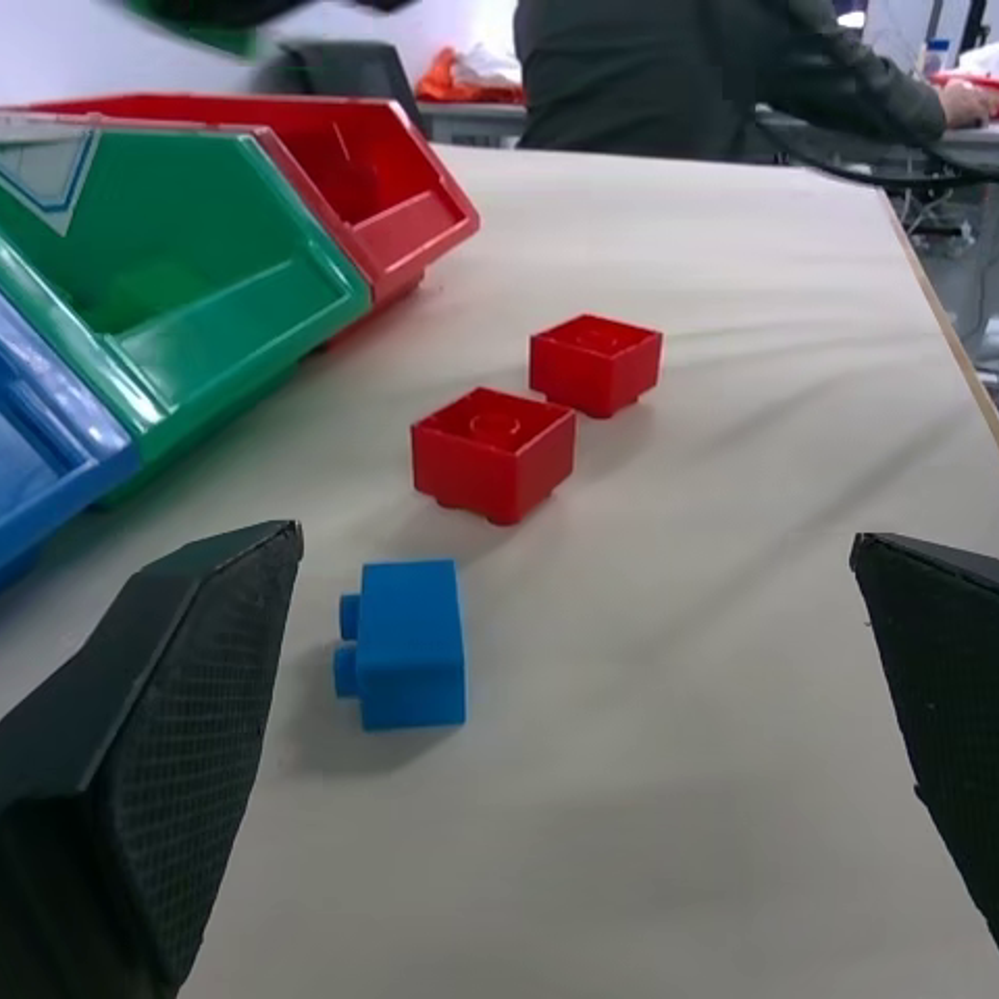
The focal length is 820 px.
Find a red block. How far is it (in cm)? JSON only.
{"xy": [492, 452], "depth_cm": 20.3}
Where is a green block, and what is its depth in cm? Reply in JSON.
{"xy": [140, 286], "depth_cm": 28.7}
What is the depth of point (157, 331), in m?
0.205
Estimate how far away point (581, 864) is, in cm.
12.8
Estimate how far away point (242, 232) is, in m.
0.280
